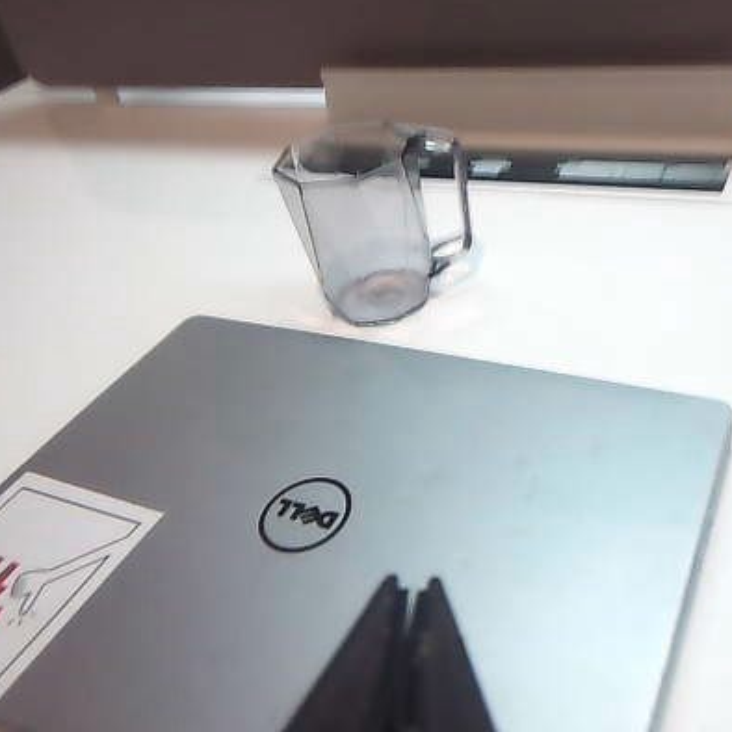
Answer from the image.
Suppose I flip the picture like a mirror. Where does the laptop land relative to the cup: left or right? right
To stack the laptop on top of the cup, which way across the picture must the laptop be moved, right or left? right
